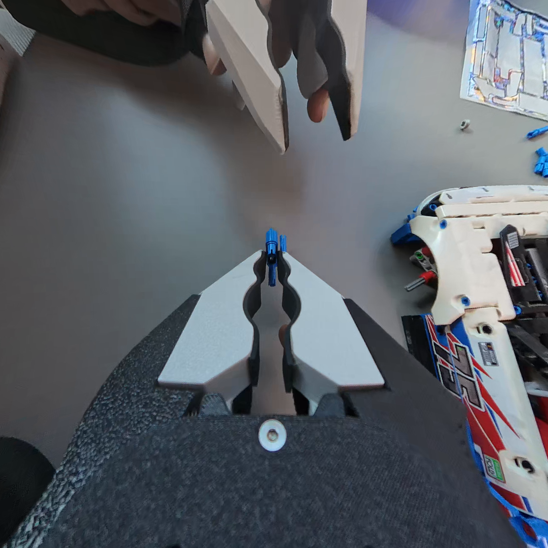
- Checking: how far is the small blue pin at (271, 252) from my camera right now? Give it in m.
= 0.137
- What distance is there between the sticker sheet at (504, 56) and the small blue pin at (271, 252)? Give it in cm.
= 35.1
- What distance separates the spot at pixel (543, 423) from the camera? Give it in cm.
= 11.8
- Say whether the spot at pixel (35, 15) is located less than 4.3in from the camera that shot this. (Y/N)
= N
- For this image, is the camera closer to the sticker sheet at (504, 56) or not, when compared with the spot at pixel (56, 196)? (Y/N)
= N
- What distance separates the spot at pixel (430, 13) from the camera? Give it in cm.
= 25.9
